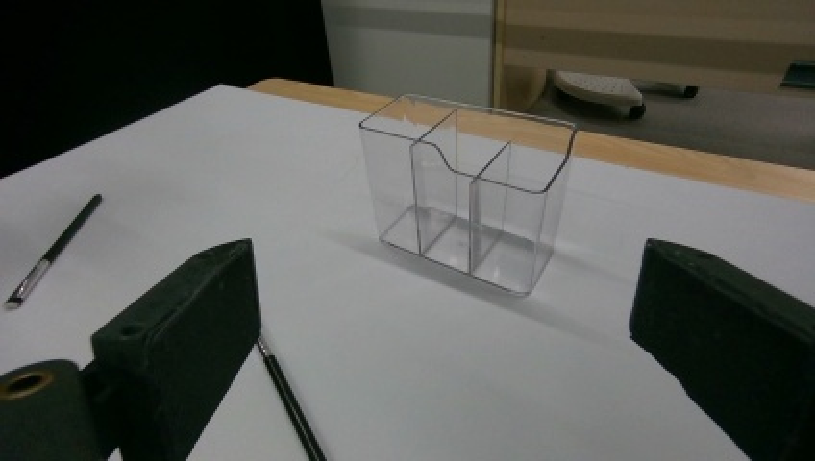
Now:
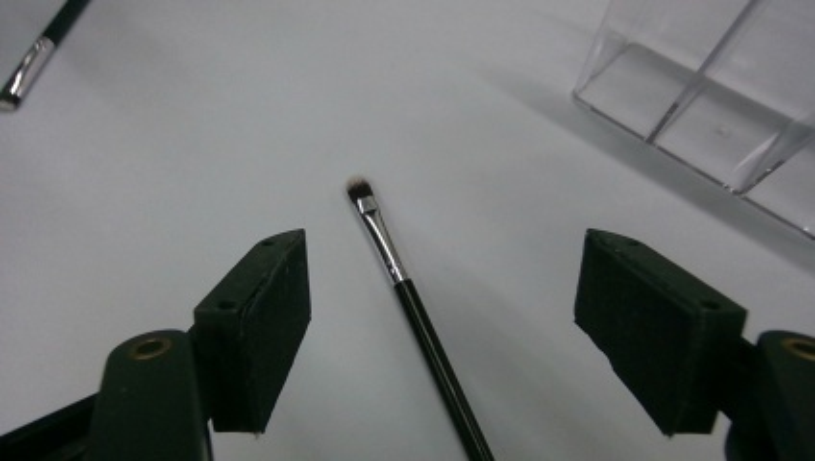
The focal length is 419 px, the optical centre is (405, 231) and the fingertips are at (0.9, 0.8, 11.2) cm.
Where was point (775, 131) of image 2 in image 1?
[487, 238]
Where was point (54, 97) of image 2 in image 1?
[47, 294]
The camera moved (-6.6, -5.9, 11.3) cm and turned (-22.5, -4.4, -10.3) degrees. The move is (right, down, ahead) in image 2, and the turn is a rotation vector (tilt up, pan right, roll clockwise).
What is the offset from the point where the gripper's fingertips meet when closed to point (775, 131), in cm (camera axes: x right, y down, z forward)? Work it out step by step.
Match in image 1: (487, 238)
Lens distortion: small
Without the rotation = (487, 238) rotated by (22.5, 4.4, 10.3) degrees = (541, 85)
Disparity in x = 541 - 775 = -234 px
Pixels from centre = 541 - 405 = 136 px
Depth = (focal length · move right - pixels from centre · move ahead) / disparity = (419 · (-6.6) - 136 · 11.3) / (-234) = (-2765.4 - 1536.8) / (-234) = -4302.2 / (-234) = 18.4 cm
Right of the camera ≈ 16.4 cm
Down from the camera ≈ -4.5 cm
Offset = (right, down, depth) - fingertips = (16.4, -4.5, 18.4) - (0.9, 0.8, 11.2) = (15.5, -5.3, 7.2) cm
Between the fingers? no
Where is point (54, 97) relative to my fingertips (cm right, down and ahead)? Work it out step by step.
Match in image 1: (47, 294)
Lens distortion: small, but there's too little parallax to triangulate reliably
Depth by eye ≈ 21.2 cm
Right of the camera ≈ -18.0 cm
Down from the camera ≈ -6.9 cm
Offset = (right, down, depth) - fingertips = (-18.0, -6.9, 21.2) - (0.9, 0.8, 11.2) = (-18.9, -7.7, 10.0) cm
Between the fingers? no
